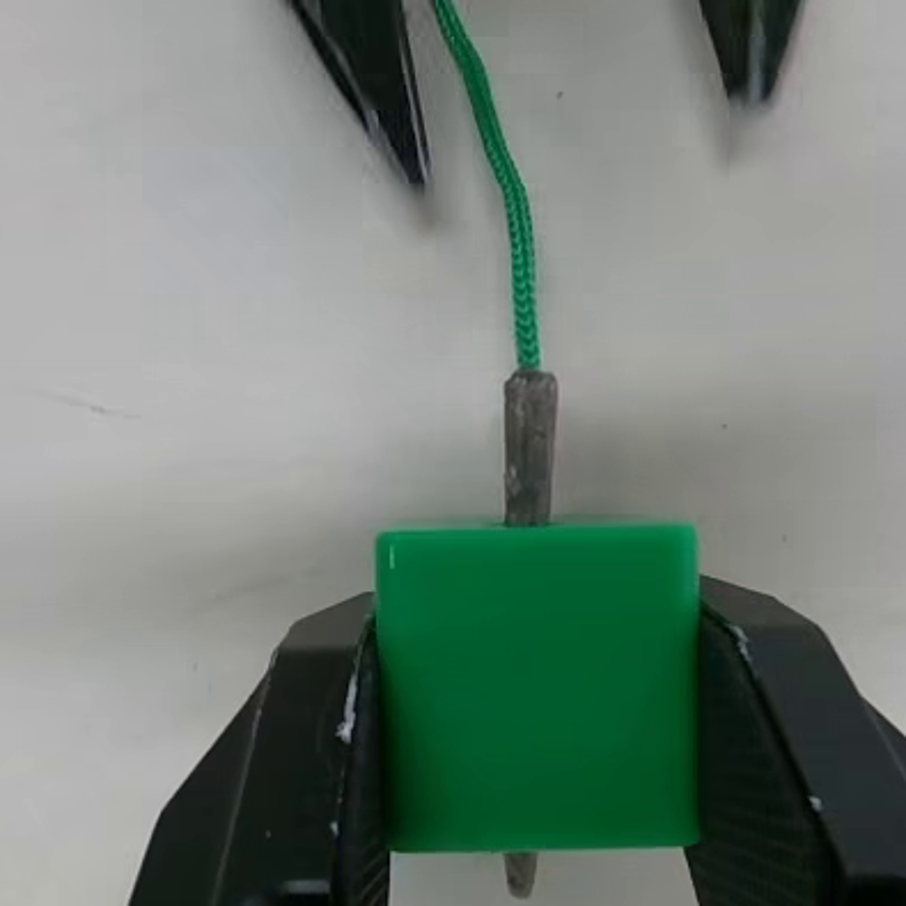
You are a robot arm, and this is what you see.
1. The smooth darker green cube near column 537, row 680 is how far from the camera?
80 millimeters
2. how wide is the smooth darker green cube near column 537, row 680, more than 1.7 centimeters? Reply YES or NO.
YES
